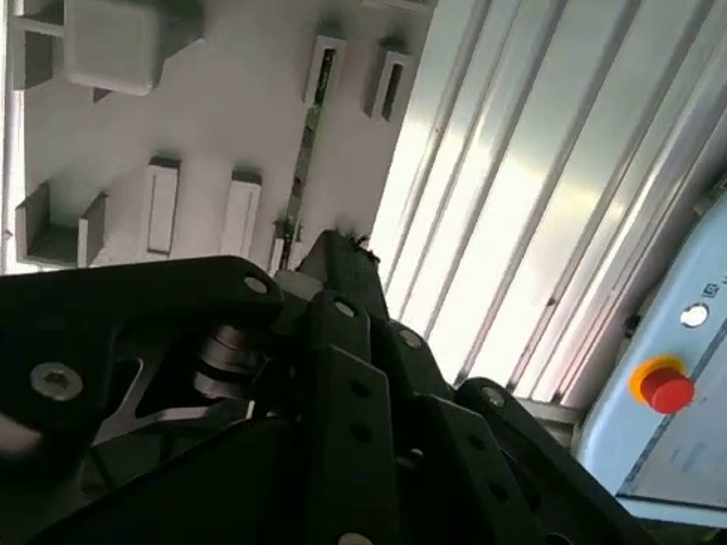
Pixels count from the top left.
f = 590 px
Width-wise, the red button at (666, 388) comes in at 28 millimetres.
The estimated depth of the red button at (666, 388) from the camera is 368 millimetres.
